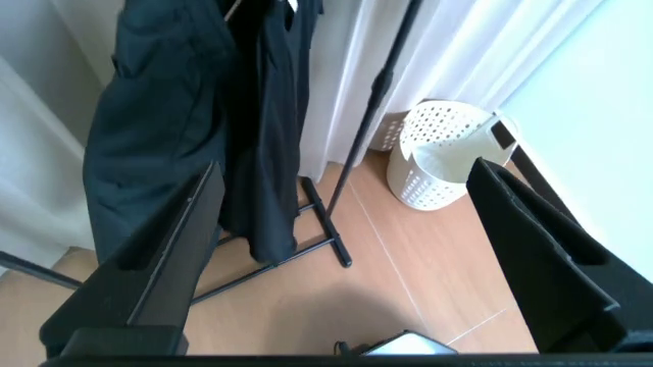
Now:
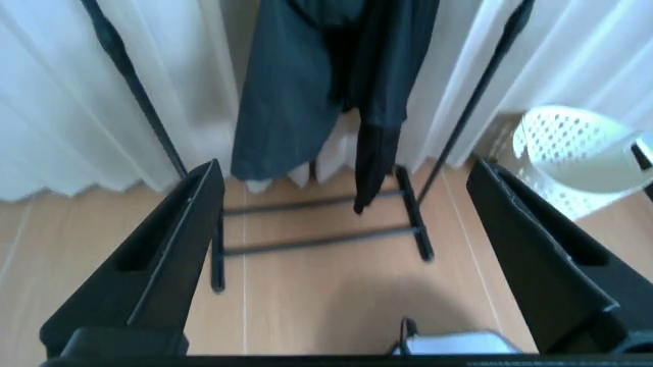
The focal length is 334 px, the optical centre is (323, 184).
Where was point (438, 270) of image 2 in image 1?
[358, 273]
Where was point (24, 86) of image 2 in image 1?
out of view
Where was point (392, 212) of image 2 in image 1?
[306, 227]
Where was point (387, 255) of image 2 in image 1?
[309, 271]
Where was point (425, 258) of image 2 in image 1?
[345, 264]
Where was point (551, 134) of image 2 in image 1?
[430, 122]
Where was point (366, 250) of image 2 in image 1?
[289, 272]
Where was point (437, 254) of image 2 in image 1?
[354, 257]
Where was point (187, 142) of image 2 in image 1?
[58, 226]
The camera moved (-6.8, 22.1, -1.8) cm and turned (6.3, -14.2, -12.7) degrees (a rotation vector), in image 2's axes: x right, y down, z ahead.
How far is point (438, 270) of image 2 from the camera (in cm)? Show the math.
Match in image 1: (358, 273)
Lens distortion: small
Without the rotation = (358, 273) rotated by (-6.3, 14.2, 12.7) degrees = (421, 335)
Disparity in y = 335 − 270 = 65 px
Pixels from centre = 335 − 184 = 151 px
Depth = (focal length × move down − pixels from centre × move ahead) / disparity = (334 × 22.1 − 151 × (-1.8)) / 65 = (7381.4 − (-271.8)) / 65 = 7653.2 / 65 = 117.7 cm
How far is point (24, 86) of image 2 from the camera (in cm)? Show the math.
Match in image 1: out of view, so can't triangulate
Depth ≈ 81.7 cm
